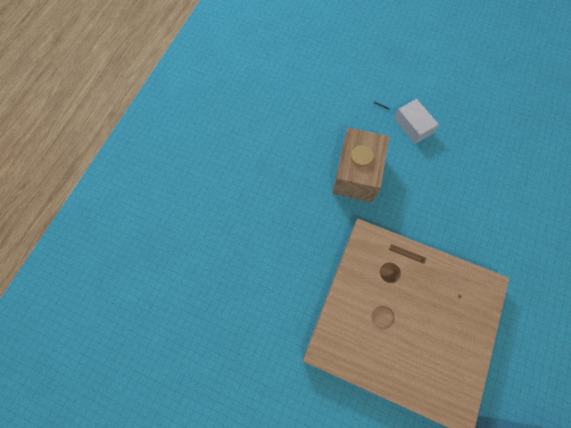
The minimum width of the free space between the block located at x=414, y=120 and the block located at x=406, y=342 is 14cm.
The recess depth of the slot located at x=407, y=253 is 1cm.
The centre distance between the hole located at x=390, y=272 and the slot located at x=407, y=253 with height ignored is 3cm.
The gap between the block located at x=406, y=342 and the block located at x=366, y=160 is 4cm.
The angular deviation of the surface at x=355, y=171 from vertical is 89°.
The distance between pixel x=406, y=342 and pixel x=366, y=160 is 21cm.
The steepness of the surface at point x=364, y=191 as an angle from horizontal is 90°.
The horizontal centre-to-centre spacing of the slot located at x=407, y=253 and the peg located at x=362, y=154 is 13cm.
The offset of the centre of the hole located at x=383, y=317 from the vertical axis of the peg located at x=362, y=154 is 19cm.
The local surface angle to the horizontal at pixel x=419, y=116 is 0°.
